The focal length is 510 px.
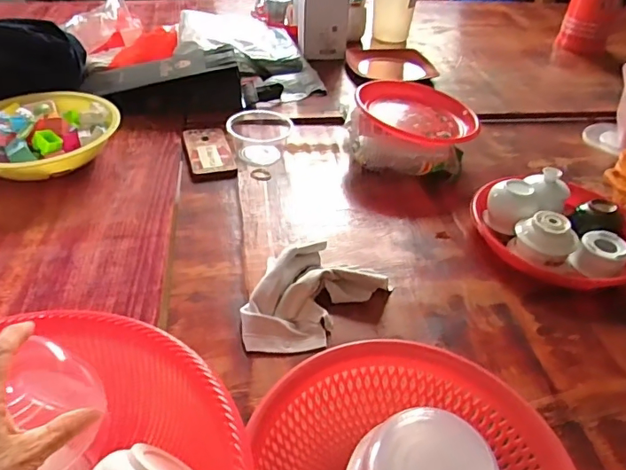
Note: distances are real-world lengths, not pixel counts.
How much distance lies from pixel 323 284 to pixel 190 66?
1.872ft

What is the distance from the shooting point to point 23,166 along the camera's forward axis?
0.76 meters

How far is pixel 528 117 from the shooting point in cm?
108.8

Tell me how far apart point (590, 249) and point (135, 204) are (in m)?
0.66

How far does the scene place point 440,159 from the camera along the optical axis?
860 millimetres

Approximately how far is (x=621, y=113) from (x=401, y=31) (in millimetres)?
601

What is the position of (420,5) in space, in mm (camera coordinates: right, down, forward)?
(356, -757, 1670)

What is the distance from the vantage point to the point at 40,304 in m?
0.62

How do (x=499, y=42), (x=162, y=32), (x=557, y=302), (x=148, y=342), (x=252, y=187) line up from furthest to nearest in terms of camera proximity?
(x=499, y=42)
(x=162, y=32)
(x=252, y=187)
(x=557, y=302)
(x=148, y=342)

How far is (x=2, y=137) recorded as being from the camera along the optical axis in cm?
78.3

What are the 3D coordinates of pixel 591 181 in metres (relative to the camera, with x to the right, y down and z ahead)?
(0.494, -0.095, 0.894)

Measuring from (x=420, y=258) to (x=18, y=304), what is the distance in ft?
1.72

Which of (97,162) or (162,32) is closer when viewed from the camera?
(97,162)

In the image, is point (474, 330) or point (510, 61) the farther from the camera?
point (510, 61)

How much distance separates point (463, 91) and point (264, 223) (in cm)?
69.8

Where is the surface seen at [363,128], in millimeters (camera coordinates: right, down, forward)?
(89, -186, 880)

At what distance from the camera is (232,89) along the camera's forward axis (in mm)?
1010

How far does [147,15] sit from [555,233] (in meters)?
1.29

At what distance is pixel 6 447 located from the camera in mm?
314

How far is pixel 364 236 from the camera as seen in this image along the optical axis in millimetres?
747

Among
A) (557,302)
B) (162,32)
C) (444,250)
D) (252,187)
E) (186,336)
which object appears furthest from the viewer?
(162,32)

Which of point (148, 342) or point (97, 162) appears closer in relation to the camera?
point (148, 342)

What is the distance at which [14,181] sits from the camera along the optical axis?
80.5cm
